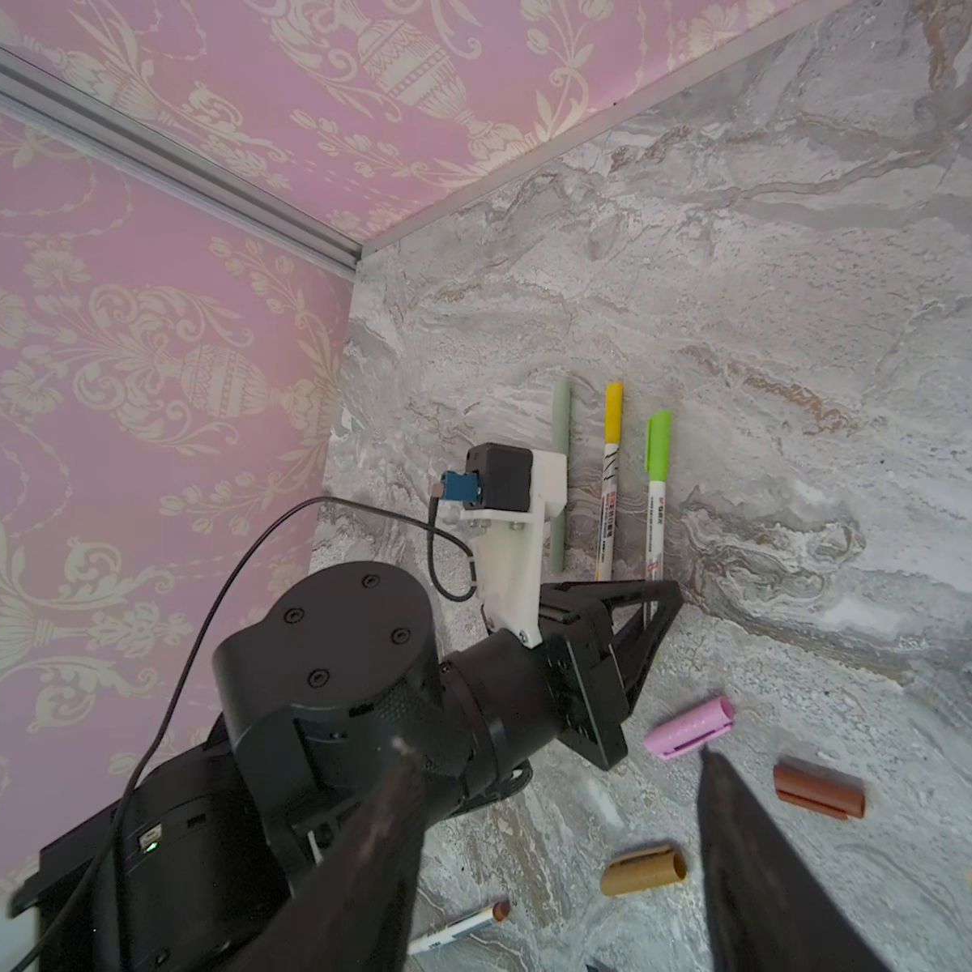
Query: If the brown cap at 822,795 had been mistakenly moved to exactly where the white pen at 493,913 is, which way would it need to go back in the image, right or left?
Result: Right
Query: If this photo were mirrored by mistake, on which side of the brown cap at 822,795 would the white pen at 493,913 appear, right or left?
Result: Right
